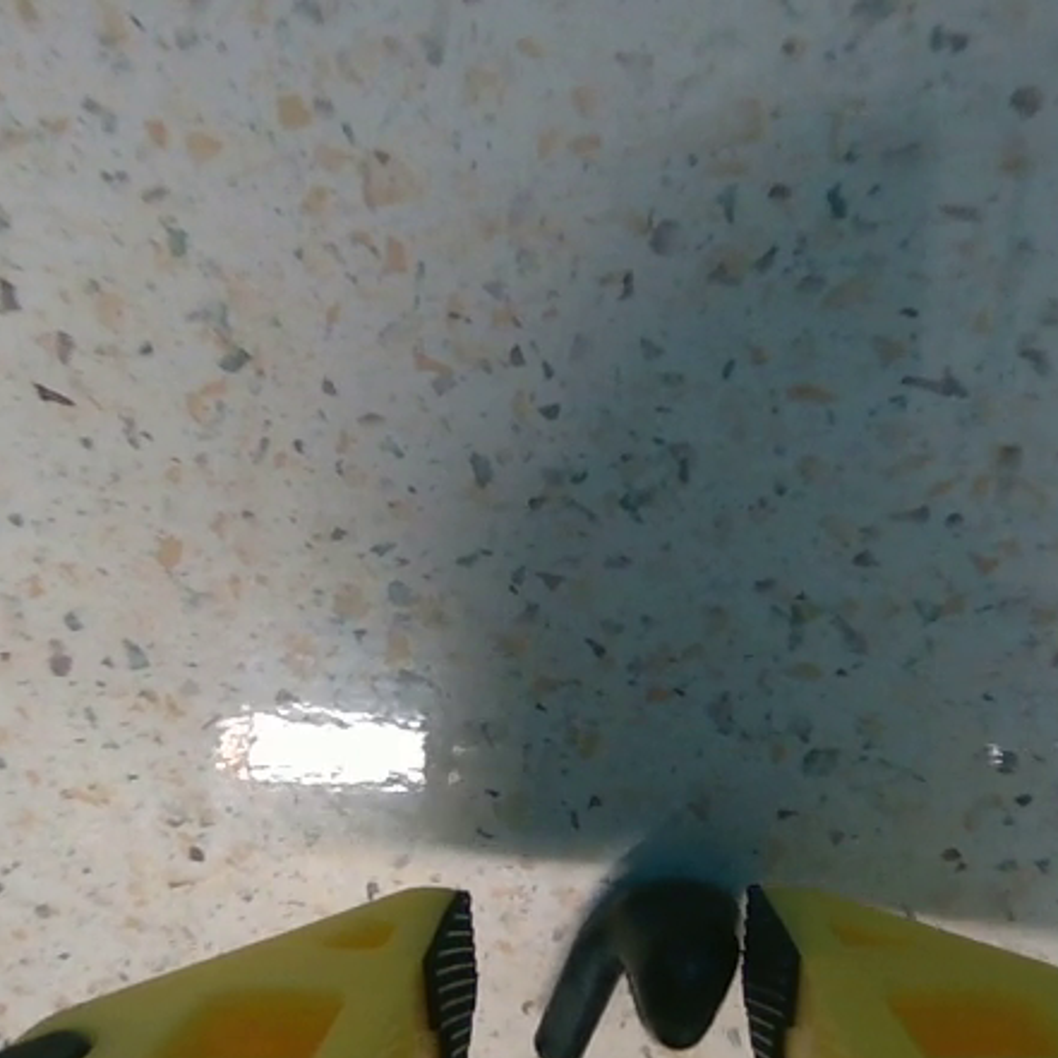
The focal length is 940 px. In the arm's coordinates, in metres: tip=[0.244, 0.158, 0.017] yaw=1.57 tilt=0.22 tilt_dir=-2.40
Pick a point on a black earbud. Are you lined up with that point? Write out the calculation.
Black earbud: at (668, 956)
Spot straight below the gripper: (618, 885)
Offset right in the image ≈ 0.006 m
Offset up in the image ≈ -0.004 m
Image right, in the arm's axes = (cos(yaw), sin(yaw)) = (cos(1.57), sin(1.57)) = (0.001, 1.000)
Image up, in the arm's axes = (-sin(yaw), cos(yaw)) = (-1.000, 0.001)
Move = offset right × image right + offset up × image up = 0.006 × (0.001, 1.000) + (-0.004) × (-1.000, 0.001) = (0.004, 0.006) m
Target = tip + move = (0.244, 0.158) + (0.004, 0.006) = (0.248, 0.164) m
Length of the move = √(0.004² + 0.006²) = 0.007 m
Lined up (within 0.02 m)? 0.007 < 0.02, so yes
